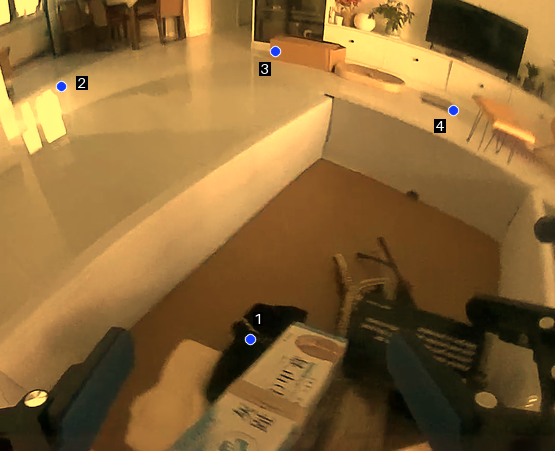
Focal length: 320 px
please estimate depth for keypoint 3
approximately 9.0 feet

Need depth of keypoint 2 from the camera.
approximately 8.1 feet

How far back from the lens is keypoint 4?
approximately 7.5 feet

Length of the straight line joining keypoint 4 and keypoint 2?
approximately 12.1 feet

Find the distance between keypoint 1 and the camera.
approximately 0.8 feet

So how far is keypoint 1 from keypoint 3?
approximately 10.0 feet

